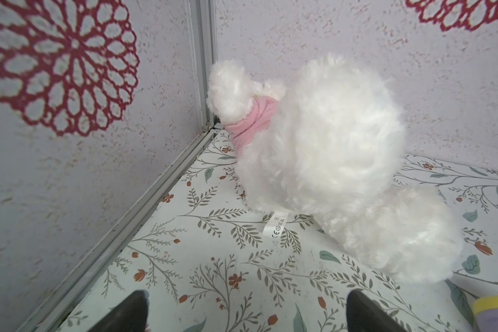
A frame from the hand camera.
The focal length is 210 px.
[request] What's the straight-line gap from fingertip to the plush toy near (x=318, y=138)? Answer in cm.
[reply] 7.6
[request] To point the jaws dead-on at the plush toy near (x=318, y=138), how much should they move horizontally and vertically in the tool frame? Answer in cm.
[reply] right by 3.2 / up by 6.1
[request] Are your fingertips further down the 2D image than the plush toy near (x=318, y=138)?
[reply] yes
